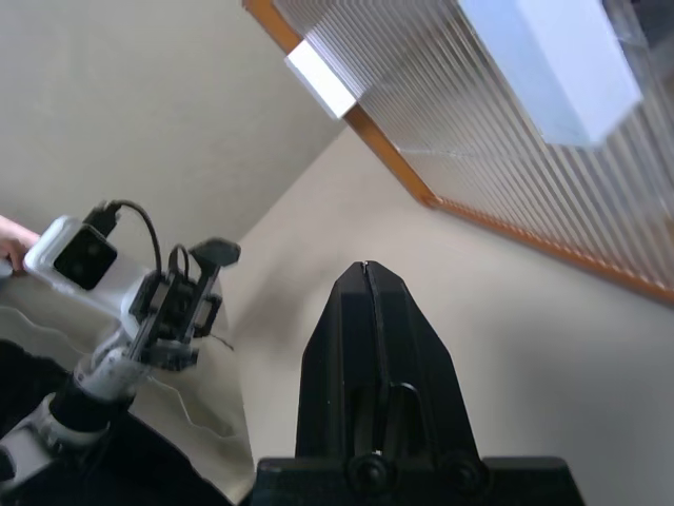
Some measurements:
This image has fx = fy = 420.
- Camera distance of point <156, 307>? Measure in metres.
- I'd estimate 0.34 metres.
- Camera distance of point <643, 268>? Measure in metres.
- I'd estimate 0.19 metres.
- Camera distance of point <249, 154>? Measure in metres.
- I'd estimate 0.89 metres.
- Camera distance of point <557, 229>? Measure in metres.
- I'd estimate 0.23 metres.
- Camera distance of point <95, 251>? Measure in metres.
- I'd estimate 0.33 metres.
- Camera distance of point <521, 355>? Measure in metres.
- I'd estimate 0.23 metres.
